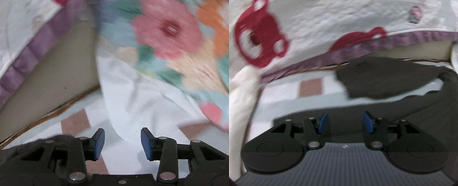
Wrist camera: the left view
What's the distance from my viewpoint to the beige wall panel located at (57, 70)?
about 332mm
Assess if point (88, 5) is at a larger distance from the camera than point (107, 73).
no
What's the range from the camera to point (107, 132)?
about 282mm
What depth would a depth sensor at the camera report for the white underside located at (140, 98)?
about 297mm
